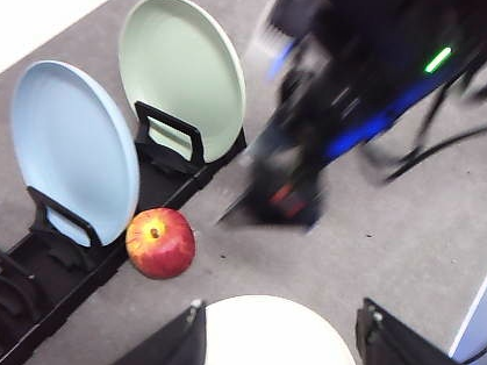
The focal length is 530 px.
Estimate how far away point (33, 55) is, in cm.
86.5
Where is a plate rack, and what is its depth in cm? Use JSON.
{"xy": [7, 303], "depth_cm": 55.0}
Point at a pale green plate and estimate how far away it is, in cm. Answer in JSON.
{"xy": [181, 64], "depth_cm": 64.1}
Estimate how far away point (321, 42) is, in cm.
33.3
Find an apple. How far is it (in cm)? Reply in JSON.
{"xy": [160, 244], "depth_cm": 53.6}
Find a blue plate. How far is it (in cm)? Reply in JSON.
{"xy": [76, 152], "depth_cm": 57.2}
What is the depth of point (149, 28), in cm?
63.3
